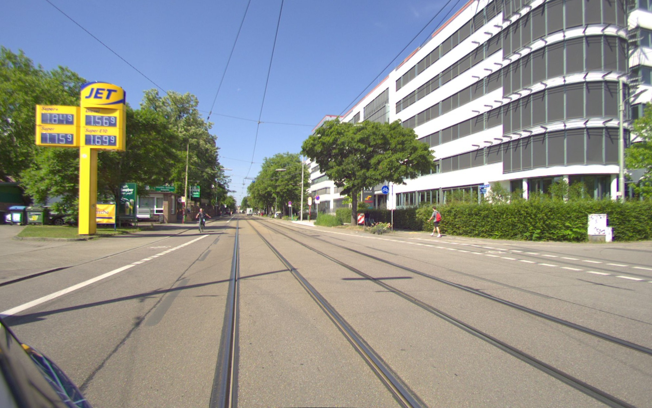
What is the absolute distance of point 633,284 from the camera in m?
7.30

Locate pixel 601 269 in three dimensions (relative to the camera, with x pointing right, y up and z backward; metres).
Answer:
(7.64, -1.76, -9.24)

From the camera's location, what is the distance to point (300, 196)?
199ft

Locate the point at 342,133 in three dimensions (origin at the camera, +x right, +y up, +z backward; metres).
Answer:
(1.71, 5.43, -27.19)

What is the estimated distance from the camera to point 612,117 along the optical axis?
900 inches

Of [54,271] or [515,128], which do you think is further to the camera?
[515,128]

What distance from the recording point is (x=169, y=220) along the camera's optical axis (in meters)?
39.7

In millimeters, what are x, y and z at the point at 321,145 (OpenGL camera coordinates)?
(1, 4697, -28370)

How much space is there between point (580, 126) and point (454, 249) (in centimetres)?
1668

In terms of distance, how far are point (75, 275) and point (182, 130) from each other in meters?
52.8

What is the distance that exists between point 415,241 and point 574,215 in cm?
771

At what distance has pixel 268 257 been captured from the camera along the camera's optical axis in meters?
11.4

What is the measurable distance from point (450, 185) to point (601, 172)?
13.6 metres

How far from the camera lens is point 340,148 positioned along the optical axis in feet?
89.5

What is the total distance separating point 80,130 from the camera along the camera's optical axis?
17822 millimetres

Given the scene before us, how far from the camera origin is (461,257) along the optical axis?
11509mm

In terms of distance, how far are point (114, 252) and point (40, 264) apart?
3280 millimetres

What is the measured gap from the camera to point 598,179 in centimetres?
2369

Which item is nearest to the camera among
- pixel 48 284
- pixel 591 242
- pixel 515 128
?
pixel 48 284

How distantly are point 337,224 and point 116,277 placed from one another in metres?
26.5

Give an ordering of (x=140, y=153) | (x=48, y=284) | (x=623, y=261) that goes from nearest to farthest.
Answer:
(x=48, y=284), (x=623, y=261), (x=140, y=153)

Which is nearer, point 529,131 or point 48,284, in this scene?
point 48,284

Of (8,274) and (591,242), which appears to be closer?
(8,274)
